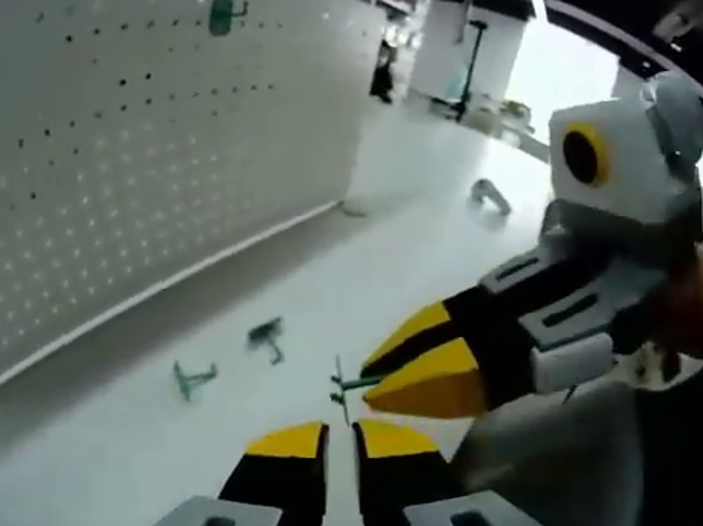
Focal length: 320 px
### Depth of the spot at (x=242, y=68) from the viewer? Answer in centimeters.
29.1 cm

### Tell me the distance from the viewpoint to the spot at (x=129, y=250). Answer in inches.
11.5 in

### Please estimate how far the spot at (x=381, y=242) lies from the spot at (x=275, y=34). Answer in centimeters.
35.8 cm

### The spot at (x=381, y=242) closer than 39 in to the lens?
yes

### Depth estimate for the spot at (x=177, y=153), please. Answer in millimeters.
288 mm

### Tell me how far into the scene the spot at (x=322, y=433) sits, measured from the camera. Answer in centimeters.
9.5 cm

